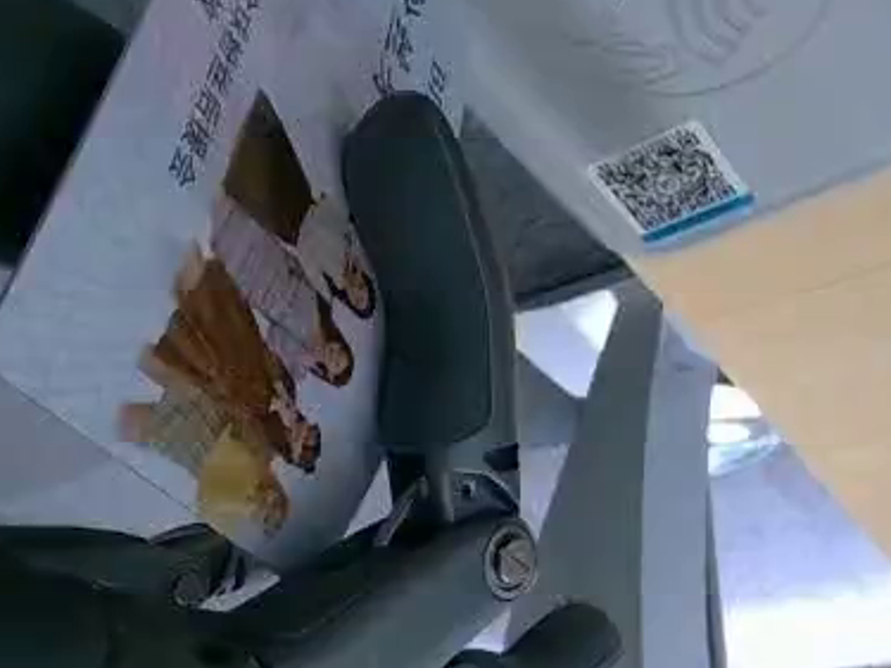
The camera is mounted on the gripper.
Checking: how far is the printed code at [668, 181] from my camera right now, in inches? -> About 7 in.
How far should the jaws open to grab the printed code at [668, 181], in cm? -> About 2 cm.
